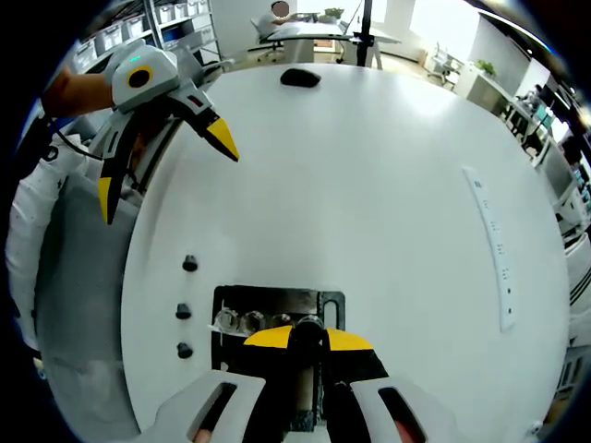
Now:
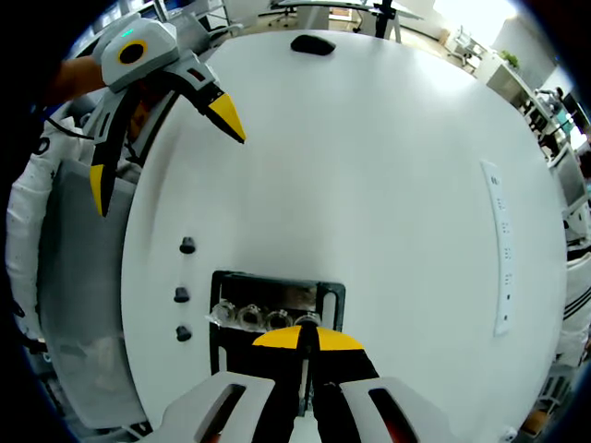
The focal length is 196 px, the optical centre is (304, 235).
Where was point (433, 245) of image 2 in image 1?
[425, 248]
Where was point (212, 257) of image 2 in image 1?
[214, 273]
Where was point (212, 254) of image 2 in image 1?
[214, 270]
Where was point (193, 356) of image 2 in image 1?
[194, 373]
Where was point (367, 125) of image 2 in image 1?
[352, 146]
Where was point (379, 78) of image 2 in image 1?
[362, 102]
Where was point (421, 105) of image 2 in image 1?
[402, 123]
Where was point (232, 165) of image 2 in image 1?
[230, 188]
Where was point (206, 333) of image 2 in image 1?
[208, 348]
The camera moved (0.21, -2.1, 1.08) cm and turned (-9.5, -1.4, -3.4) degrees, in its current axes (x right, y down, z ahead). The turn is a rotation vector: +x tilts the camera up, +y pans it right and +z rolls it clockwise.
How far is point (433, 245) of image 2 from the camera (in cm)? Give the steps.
Match in image 1: (425, 248)
Lens distortion: too large to triangulate
Estimated depth: about 19.5 cm
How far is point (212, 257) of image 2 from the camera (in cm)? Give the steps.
Match in image 1: (214, 273)
Lens distortion: too large to triangulate
Estimated depth: about 19.5 cm
